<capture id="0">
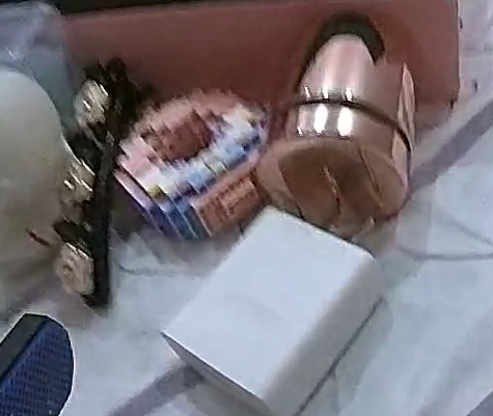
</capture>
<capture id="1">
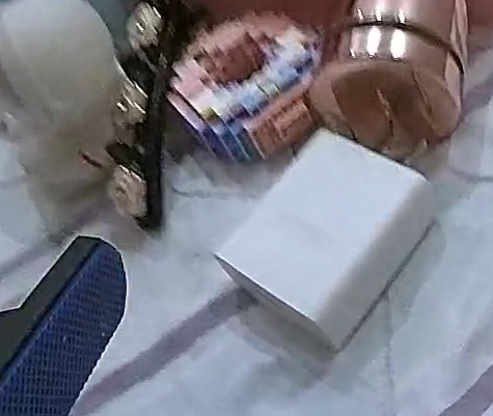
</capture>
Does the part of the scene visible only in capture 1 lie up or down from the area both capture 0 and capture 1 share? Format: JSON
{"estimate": "down"}
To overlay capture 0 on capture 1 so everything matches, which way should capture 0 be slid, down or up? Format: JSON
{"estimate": "up"}
